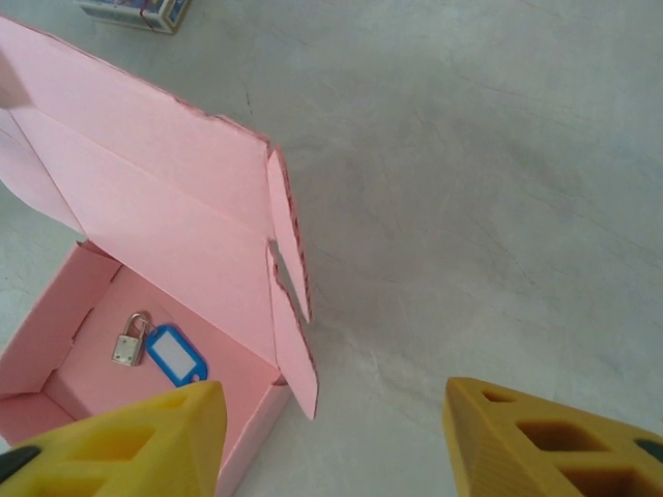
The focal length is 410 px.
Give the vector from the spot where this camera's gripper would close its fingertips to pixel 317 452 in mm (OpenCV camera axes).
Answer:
(-7, 79, 134)

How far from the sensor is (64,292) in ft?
0.805

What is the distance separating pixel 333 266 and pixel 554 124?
16.0cm

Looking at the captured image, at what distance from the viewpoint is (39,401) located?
0.845 ft

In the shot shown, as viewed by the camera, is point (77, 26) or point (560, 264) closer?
point (560, 264)

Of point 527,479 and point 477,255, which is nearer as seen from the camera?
point 527,479

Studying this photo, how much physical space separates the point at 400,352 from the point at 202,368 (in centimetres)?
12.0

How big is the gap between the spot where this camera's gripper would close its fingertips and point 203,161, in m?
0.070

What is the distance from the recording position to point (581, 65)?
250 millimetres

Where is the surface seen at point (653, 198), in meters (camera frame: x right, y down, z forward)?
(0.182, -0.029, 0.225)

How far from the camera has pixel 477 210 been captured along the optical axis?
242 millimetres

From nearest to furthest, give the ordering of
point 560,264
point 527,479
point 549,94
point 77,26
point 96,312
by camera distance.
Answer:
point 527,479 < point 560,264 < point 549,94 < point 96,312 < point 77,26

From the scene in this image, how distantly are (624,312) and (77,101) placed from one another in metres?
0.264

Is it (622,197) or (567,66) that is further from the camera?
(567,66)

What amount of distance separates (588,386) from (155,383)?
247 mm

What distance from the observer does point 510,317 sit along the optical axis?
0.736 ft

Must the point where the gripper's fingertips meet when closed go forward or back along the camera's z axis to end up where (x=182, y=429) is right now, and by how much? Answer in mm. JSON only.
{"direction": "back", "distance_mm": 23}

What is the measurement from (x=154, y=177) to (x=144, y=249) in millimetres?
72

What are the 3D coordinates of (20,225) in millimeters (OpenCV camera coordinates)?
(-232, -19, 305)

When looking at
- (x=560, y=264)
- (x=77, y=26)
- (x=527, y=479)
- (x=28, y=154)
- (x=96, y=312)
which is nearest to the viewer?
(x=527, y=479)

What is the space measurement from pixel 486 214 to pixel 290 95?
155mm

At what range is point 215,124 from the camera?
9.4 cm

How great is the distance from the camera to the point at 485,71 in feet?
0.859

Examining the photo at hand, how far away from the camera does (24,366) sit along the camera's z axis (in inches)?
9.53

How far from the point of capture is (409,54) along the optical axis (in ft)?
0.903

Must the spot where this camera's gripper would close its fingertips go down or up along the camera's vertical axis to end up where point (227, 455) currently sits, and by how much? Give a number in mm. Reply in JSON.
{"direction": "down", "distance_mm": 83}

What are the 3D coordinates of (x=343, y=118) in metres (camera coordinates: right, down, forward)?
(0.011, -0.088, 0.273)
